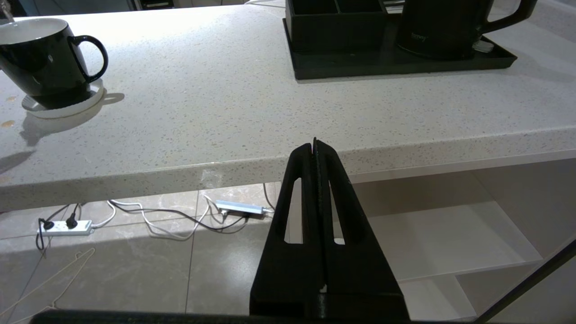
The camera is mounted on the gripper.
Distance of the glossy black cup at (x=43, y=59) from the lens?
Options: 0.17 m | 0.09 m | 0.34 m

0.34 m

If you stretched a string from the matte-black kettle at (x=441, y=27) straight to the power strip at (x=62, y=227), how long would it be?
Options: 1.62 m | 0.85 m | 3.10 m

1.62 m

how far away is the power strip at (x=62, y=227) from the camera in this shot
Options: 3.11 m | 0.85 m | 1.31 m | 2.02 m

1.31 m

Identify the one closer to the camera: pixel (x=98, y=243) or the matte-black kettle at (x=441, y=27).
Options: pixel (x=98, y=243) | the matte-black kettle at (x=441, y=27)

the matte-black kettle at (x=441, y=27)

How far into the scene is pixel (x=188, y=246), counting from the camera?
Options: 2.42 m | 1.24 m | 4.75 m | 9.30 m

1.24 m

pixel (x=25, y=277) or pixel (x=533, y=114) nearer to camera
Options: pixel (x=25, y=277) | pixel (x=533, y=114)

pixel (x=533, y=114)

